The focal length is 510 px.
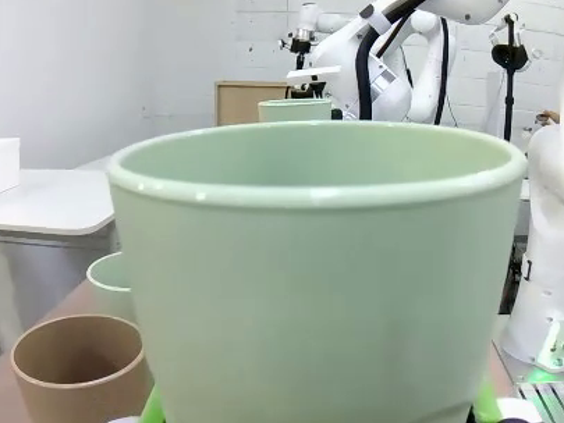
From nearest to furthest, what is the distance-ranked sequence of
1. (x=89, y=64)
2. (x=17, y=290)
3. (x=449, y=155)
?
(x=449, y=155) < (x=17, y=290) < (x=89, y=64)

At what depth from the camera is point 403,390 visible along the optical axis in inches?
2.91

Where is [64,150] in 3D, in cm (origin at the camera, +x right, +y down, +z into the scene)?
(-108.3, -30.5, 235.3)

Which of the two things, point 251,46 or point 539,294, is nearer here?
point 539,294

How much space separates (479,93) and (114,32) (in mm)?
2349

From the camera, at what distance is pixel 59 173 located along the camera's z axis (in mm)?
1653

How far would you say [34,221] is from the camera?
109.2cm

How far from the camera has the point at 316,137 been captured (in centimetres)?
13.1

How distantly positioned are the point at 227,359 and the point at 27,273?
228.1 cm

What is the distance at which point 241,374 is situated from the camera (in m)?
0.073

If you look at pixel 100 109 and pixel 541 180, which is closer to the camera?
pixel 541 180

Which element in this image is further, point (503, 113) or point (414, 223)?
point (503, 113)

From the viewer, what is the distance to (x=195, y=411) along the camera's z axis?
8.1 centimetres

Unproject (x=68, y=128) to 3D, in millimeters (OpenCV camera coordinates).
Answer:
(-1082, -424, 2392)

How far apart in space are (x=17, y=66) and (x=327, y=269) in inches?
88.95

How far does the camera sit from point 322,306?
2.60 inches

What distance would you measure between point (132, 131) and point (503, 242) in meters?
3.360

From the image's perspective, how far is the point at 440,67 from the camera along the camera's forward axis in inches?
70.70

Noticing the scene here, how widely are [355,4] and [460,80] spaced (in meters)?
0.969

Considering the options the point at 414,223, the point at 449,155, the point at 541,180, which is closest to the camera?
the point at 414,223

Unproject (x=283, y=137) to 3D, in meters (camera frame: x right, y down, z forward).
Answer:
(0.000, -0.019, 0.129)

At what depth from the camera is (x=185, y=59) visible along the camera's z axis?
3557 mm
